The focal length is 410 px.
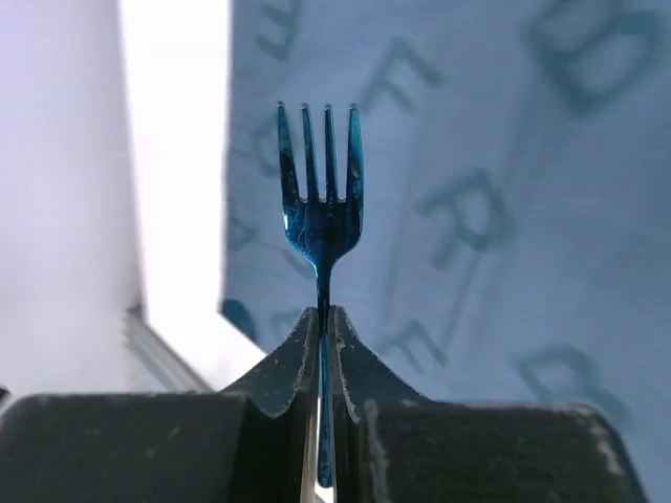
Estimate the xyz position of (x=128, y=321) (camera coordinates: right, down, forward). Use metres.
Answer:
(-0.350, 0.112, 0.690)

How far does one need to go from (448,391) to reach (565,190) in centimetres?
15.5

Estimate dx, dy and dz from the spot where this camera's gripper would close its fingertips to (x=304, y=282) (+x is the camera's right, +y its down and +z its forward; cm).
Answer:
(-2.3, 0.4, 20.8)

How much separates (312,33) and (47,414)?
29.6 cm

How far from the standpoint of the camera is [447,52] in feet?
0.730

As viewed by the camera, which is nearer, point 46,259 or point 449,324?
point 449,324

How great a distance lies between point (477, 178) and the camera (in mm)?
229

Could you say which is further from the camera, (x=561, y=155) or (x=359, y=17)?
(x=359, y=17)

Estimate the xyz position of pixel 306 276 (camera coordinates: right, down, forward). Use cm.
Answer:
(-2.5, 1.8, 35.2)

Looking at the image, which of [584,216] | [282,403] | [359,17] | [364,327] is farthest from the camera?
[364,327]

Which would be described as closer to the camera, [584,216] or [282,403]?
[282,403]

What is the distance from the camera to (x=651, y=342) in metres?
0.193

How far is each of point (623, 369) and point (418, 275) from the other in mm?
121

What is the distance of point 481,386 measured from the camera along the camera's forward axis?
0.264m

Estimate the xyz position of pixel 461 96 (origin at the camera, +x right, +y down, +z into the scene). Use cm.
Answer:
(6.9, -8.7, 22.4)

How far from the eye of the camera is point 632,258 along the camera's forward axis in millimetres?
190

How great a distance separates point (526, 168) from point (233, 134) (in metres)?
0.255

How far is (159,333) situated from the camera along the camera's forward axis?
2.033 feet

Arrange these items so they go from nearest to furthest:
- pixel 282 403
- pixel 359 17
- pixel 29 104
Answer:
1. pixel 282 403
2. pixel 359 17
3. pixel 29 104

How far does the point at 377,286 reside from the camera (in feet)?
0.982

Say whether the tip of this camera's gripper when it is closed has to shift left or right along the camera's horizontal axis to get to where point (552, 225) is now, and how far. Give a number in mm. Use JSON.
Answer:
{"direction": "right", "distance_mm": 115}

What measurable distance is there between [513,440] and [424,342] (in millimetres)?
261

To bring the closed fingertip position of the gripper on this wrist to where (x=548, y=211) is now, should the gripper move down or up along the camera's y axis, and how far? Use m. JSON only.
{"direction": "up", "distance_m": 0.043}

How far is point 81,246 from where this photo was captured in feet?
1.993

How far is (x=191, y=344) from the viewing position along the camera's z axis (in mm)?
554

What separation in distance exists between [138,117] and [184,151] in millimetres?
101

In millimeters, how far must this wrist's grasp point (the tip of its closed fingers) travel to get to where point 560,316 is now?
142
